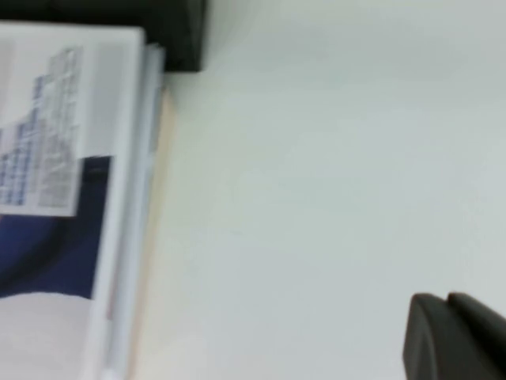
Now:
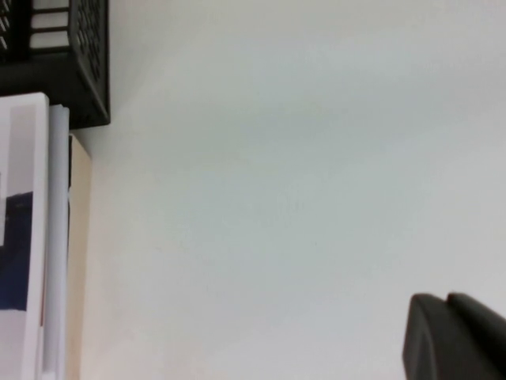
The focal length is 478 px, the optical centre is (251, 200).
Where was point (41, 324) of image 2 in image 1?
[108, 318]
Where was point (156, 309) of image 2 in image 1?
[230, 305]
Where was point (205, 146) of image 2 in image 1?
[311, 118]
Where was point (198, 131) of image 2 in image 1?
[304, 97]
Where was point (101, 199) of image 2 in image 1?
[182, 163]
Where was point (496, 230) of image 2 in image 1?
out of view
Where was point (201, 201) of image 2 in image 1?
[297, 186]
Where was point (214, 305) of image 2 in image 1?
[296, 312]
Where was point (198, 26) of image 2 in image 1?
out of view
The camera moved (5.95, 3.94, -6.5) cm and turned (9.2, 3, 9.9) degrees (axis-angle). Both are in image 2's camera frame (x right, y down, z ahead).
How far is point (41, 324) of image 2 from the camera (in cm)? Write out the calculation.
Match in image 1: (108, 318)
Lens distortion: small
Corrected for the turn = (108, 318) rotated by (-9.2, -3, -9.9) degrees = (102, 434)
Shift in y = 434 - 324 = 110 px
Pixels from centre = 434 - 200 = 234 px
Depth = (focal length · move down - pixels from centre · move ahead) / shift = (478 · 3.94 - 234 · (-6.5)) / 110 = (1883.32 - (-1521)) / 110 = 3404.32 / 110 = 30.9 cm
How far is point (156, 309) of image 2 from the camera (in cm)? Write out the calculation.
Match in image 1: (230, 305)
Lens distortion: small
Corrected for the turn = (230, 305) rotated by (-9.2, -3, -9.9) degrees = (229, 394)
Shift in y = 394 - 309 = 85 px
Pixels from centre = 394 - 200 = 194 px
Depth = (focal length · move down - pixels from centre · move ahead) / shift = (478 · 3.94 - 194 · (-6.5)) / 85 = (1883.32 - (-1261)) / 85 = 3144.32 / 85 = 37.0 cm
